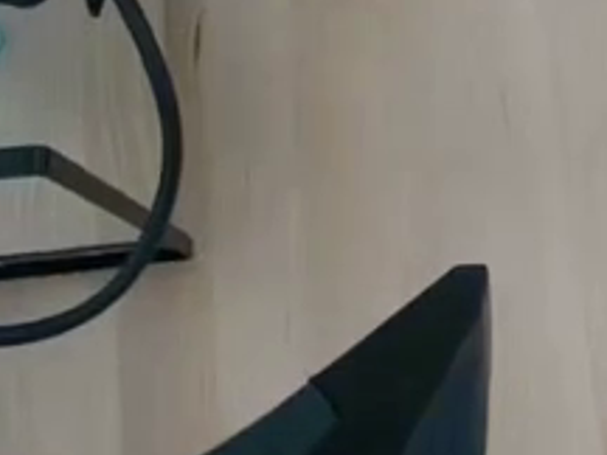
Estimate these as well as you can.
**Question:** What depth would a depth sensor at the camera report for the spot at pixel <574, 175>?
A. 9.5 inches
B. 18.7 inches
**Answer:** B

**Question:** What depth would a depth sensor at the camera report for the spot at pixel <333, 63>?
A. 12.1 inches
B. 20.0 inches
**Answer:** B

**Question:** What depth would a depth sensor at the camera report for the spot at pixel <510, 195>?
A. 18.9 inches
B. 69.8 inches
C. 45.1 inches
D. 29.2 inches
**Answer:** A

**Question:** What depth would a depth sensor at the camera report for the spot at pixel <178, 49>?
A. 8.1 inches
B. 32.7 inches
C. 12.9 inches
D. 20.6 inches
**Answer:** D

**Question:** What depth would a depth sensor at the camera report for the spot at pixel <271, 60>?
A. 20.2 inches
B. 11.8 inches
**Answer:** A

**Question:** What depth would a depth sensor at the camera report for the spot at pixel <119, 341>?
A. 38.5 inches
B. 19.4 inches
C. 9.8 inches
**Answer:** B

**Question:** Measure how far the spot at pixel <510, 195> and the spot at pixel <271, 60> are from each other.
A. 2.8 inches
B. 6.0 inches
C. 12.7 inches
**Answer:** B

